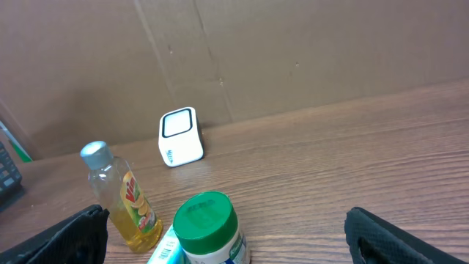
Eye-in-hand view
Q1. If the gripper's lateral error is its position minus the green packet near (165,249)'s, with rightward positive in the camera view, is that error positive or negative?
A1. Positive.

Q2. Swiping the green packet near (165,249) away from the gripper: left or right, from the camera's view?
A2. Left.

